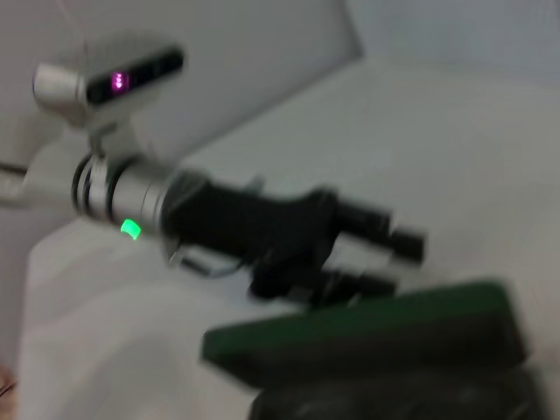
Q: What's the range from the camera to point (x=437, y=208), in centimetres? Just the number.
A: 42.4
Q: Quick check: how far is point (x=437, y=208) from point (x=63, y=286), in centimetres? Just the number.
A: 41.1
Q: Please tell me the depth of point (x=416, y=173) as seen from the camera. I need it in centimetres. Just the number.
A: 48.1
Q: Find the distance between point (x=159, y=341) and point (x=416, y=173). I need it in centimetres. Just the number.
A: 26.6
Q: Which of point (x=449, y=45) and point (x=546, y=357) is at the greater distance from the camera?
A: point (x=449, y=45)
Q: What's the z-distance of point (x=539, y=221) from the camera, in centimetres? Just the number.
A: 36.5
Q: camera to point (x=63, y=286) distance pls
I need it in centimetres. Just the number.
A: 58.9
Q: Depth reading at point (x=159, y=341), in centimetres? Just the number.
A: 42.9
